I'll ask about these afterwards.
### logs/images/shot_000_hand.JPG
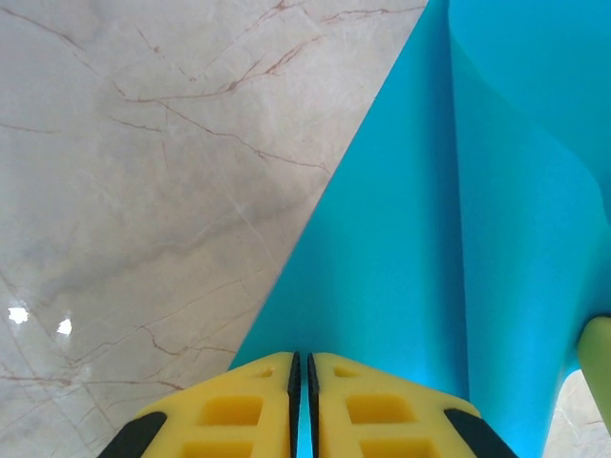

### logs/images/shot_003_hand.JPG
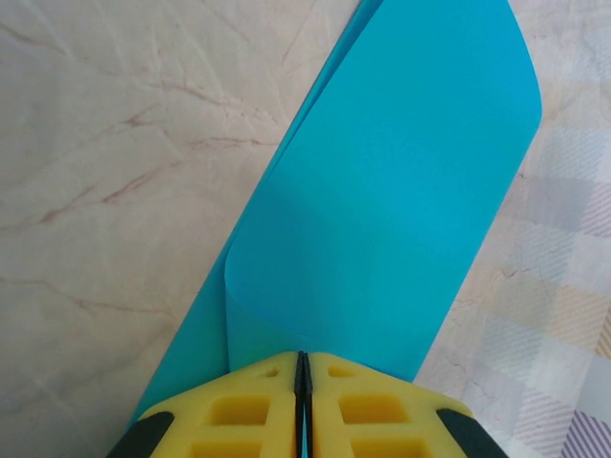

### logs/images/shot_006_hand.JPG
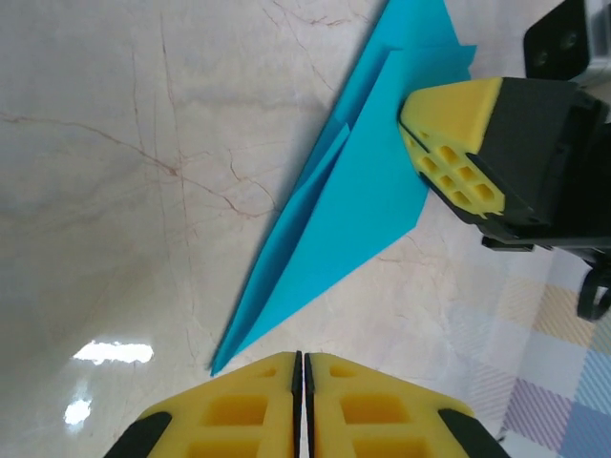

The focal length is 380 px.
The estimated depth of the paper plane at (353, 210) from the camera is 16.3cm.
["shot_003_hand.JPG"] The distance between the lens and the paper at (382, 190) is 10.2cm.
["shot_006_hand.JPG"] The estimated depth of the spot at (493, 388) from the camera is 48.2cm.
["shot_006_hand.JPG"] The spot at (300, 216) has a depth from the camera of 13.8cm.
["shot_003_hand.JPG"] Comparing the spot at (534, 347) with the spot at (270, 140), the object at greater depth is the spot at (534, 347).
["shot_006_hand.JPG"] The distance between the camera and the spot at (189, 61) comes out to 9.7cm.
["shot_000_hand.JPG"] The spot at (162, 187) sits 7.5cm from the camera.
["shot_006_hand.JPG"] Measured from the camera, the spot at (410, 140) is 17.6cm away.
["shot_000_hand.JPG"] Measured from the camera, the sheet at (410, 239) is 9.1cm away.
